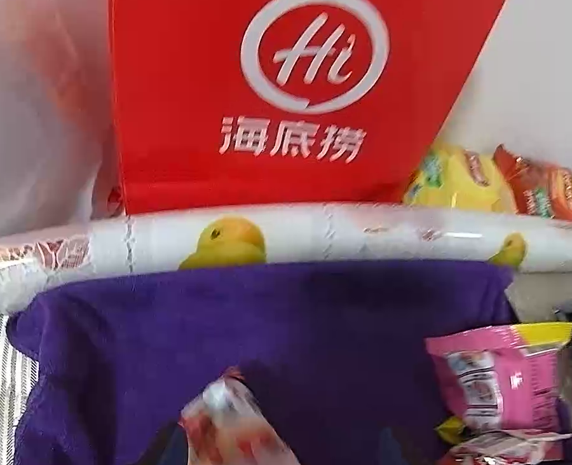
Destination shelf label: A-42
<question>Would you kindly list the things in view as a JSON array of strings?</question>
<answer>["red bag with white lettering", "white roll with yellow bird pictures", "purple cloth", "pink packet", "yellow packet", "red packet", "red-and-white packet", "whitish plastic bag"]</answer>
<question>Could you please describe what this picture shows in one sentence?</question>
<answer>A purple cloth lies in front of a white roll with yellow bird pictures, with a red bag bearing white lettering behind it and several colourful snack-like packets around.</answer>
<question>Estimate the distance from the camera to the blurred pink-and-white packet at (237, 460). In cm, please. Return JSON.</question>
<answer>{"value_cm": 14.0}</answer>
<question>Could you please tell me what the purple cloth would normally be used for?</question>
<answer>Drying or wiping things</answer>
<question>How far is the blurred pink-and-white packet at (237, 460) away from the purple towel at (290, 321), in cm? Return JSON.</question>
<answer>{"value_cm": 11.8}</answer>
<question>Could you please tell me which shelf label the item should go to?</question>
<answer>A-42</answer>
